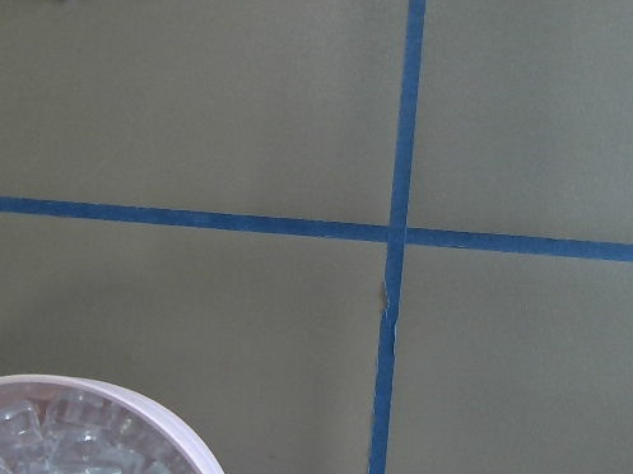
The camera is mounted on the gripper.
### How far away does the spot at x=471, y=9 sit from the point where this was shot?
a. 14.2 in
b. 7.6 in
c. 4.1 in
a.

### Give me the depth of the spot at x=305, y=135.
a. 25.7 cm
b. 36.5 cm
b.

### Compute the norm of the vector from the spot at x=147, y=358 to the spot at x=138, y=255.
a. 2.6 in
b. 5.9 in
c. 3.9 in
a.

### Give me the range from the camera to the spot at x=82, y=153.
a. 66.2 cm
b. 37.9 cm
b.

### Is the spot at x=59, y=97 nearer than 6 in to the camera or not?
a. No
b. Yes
a.

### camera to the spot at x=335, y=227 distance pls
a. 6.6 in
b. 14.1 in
b.

